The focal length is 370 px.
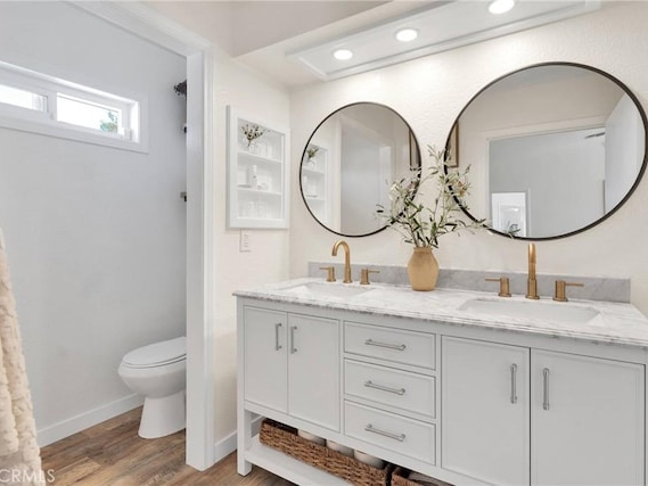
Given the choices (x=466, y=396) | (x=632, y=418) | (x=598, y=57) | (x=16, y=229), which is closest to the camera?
(x=632, y=418)

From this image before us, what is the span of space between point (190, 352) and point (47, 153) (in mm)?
1413

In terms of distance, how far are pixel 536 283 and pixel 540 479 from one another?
0.78 m

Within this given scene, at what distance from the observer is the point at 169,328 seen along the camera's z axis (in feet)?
9.35

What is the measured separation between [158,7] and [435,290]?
6.06 feet

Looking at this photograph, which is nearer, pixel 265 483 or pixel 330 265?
pixel 265 483

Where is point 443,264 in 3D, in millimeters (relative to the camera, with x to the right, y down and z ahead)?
(622, 112, 1908)

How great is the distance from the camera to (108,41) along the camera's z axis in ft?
8.09

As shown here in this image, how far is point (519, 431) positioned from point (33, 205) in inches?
102

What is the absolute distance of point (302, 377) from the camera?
166 centimetres

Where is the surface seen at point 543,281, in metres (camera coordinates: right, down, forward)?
(0.98, 0.17, 1.62)

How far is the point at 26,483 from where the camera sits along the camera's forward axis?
0.41m

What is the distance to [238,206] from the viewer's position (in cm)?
213

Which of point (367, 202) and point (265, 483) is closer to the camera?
point (265, 483)

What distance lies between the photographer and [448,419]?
131 centimetres

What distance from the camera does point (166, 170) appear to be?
2.82 meters

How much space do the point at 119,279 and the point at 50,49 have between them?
141 cm

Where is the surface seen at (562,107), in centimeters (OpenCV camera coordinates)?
(107, -61, 163)

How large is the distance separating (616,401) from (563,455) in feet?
0.78

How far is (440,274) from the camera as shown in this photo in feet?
6.20

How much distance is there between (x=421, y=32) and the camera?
1.76 metres

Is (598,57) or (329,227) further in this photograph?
(329,227)

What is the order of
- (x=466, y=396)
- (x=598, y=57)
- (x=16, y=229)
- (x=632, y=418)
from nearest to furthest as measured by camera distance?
(x=632, y=418) < (x=466, y=396) < (x=598, y=57) < (x=16, y=229)
